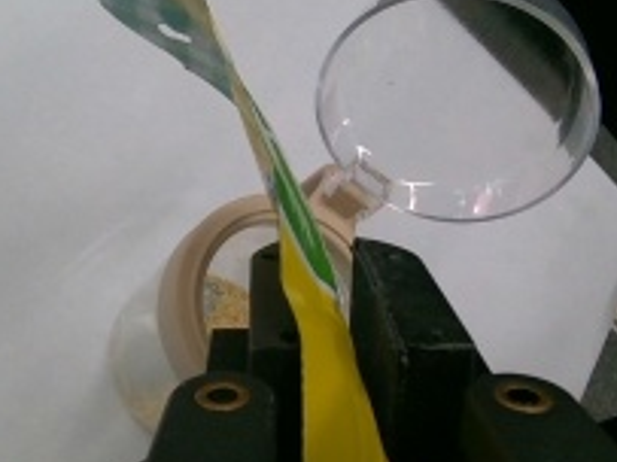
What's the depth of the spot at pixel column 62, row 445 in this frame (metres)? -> Close to 0.249 metres.
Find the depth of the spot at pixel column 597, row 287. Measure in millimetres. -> Depth: 428 millimetres.
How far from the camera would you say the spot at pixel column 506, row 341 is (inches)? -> About 14.8 inches from the camera.
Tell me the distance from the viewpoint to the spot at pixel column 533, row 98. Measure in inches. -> 7.7 inches.
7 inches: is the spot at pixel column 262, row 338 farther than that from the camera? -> No.
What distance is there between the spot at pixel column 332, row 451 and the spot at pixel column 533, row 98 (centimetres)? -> My estimate is 14.6 centimetres.
